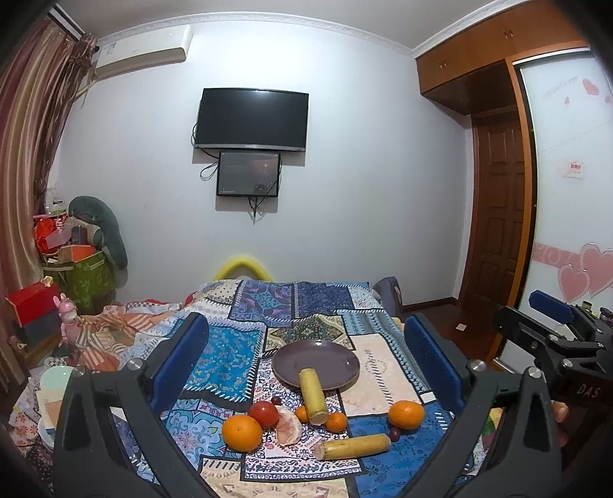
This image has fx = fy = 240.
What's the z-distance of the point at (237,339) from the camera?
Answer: ~57.3 cm
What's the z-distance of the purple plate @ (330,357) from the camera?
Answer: ~51.5 cm
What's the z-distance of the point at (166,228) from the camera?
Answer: ~138.0 cm
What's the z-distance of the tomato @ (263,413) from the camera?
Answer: ~30.0 cm
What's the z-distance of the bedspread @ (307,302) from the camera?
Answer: ~81.3 cm
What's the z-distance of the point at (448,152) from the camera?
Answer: ~180.7 cm
